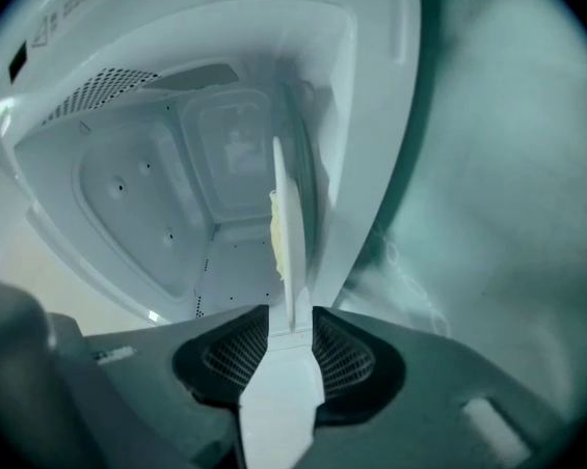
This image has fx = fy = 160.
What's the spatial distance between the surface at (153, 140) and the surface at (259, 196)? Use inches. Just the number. 9.3
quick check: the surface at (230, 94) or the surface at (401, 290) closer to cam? surface at (401, 290)
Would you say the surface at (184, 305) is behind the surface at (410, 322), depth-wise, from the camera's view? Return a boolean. True
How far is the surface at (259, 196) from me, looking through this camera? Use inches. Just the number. 14.0
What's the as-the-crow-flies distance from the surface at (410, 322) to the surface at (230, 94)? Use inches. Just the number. 14.0
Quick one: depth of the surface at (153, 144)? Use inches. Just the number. 6.4
